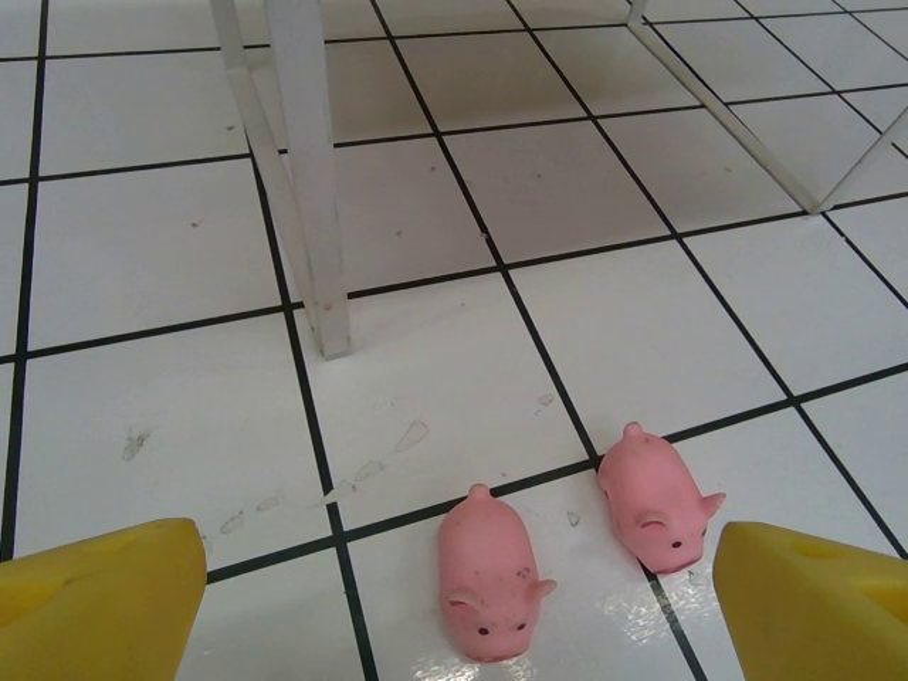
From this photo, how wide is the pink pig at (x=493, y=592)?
About 0.031 metres.
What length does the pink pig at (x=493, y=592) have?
About 0.045 metres.
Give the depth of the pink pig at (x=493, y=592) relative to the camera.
About 0.162 metres.
